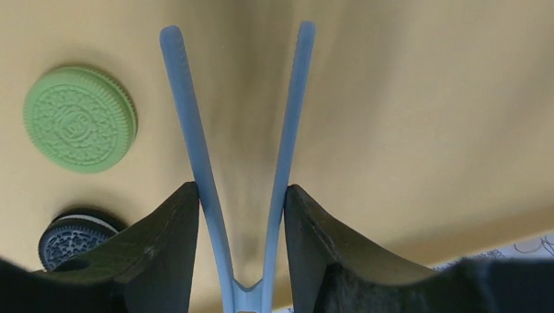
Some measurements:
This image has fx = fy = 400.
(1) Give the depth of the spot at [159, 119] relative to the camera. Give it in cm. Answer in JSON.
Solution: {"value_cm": 15.6}
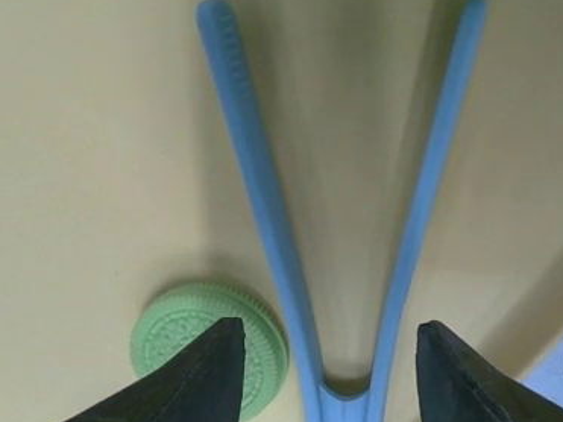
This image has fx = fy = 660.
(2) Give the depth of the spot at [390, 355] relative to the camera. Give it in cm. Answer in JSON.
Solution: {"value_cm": 17.6}
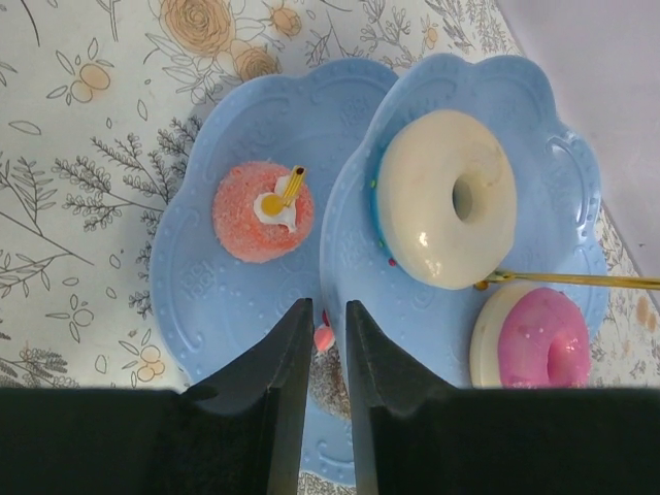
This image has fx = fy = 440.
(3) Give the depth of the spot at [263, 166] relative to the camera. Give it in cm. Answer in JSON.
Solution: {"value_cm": 23.0}
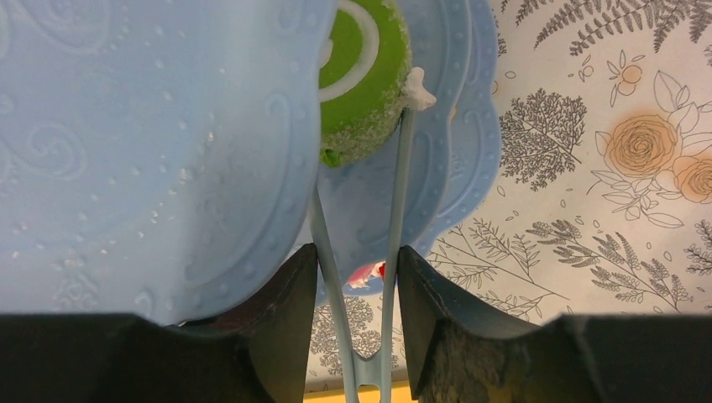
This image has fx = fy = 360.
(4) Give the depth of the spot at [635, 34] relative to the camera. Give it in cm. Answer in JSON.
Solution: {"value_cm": 21.3}
